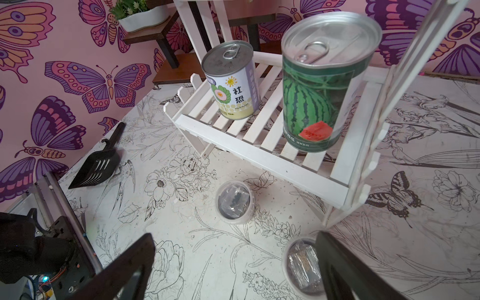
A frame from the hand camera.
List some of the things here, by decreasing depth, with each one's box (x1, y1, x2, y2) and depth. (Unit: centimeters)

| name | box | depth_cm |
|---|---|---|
| brown wooden shelf | [152, 53, 206, 84] | 63.3 |
| black slotted spatula | [68, 122, 126, 189] | 48.9 |
| white plant pot | [118, 5, 169, 32] | 47.7 |
| brown wooden shelf | [123, 10, 179, 44] | 47.4 |
| clear plastic cup | [215, 180, 255, 225] | 28.8 |
| watermelon tin can | [201, 40, 260, 120] | 22.4 |
| white wooden rack | [164, 0, 468, 228] | 18.3 |
| watermelon tin can | [281, 12, 382, 152] | 13.5 |

